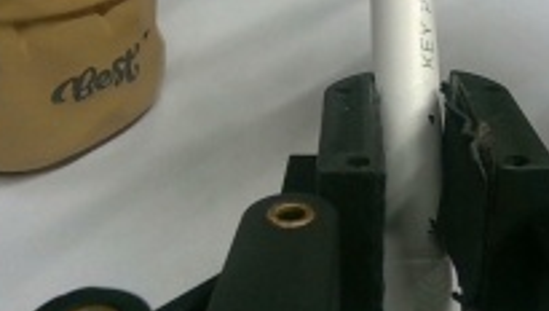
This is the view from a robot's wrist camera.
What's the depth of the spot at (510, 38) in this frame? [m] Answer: 0.304 meters
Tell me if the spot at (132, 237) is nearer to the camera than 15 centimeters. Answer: No
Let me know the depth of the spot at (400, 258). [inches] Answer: 3.4 inches
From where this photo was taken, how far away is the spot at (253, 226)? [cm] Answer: 7.1 centimeters
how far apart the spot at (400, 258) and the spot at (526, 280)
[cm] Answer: 1.9 centimeters
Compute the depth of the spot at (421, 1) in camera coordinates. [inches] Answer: 3.7 inches
